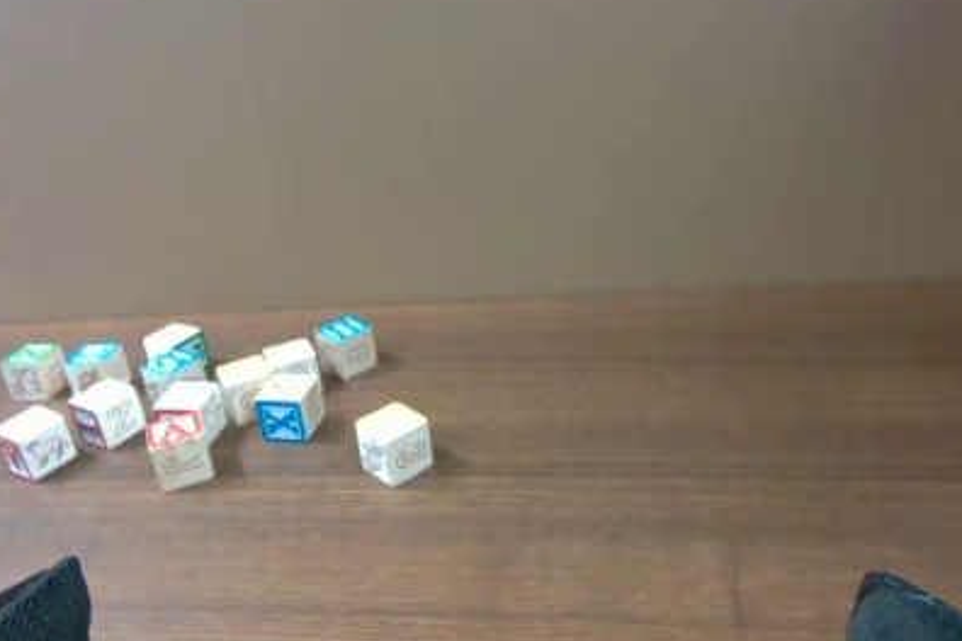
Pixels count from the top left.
1. I need to center on the pale cube at (x=290, y=399). Shift left or right?
A. right B. left
B
2. tcp to the bird cube at (x=105, y=406) along the approach axis, how far
A. 1.54 m B. 0.34 m C. 0.93 m D. 0.56 m
B
3. In this picture, the bird cube at (x=105, y=406) is left of the gripper or right?
A. left B. right
A
4. how far do the fingers have to go forward to get to the pale cube at (x=290, y=399)
A. 0.70 m B. 1.51 m C. 0.32 m
C
